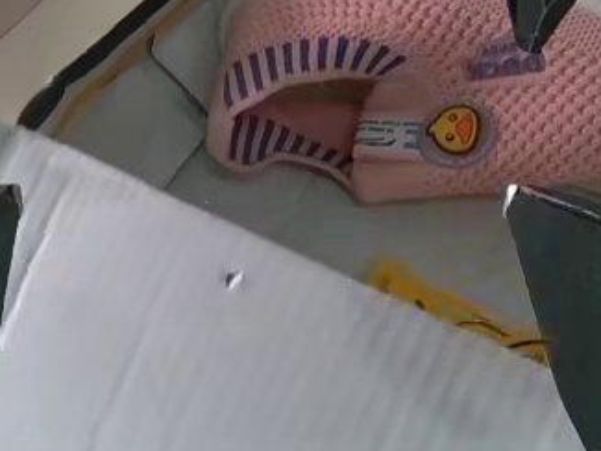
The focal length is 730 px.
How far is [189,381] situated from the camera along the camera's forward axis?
167 millimetres

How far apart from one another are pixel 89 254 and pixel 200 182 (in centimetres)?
8.5

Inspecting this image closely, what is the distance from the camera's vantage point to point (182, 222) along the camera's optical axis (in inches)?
6.96

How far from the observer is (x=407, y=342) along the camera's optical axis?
0.539 feet

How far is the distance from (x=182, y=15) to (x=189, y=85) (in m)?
0.025

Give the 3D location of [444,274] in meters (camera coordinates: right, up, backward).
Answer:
(0.043, -0.015, -0.232)

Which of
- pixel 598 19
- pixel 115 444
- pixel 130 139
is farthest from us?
pixel 130 139

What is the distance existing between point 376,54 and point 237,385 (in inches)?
4.62

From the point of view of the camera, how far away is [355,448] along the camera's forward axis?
0.159 metres

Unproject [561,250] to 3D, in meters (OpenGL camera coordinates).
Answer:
(0.032, -0.003, -0.094)

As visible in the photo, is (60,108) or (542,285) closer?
(542,285)

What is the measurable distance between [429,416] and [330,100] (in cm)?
12.5

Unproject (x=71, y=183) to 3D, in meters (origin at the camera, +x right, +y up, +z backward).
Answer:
(-0.060, 0.011, -0.184)

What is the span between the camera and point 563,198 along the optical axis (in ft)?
0.315

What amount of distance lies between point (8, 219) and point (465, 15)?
0.557 feet

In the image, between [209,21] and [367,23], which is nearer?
[367,23]

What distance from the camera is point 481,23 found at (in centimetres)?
22.4

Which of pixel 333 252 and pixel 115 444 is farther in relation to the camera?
pixel 333 252

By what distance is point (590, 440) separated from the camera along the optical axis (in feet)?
0.292

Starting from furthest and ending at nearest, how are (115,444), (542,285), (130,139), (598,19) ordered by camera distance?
(130,139) → (598,19) → (115,444) → (542,285)

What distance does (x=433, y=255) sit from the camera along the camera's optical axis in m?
0.235

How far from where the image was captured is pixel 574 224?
3.58 inches
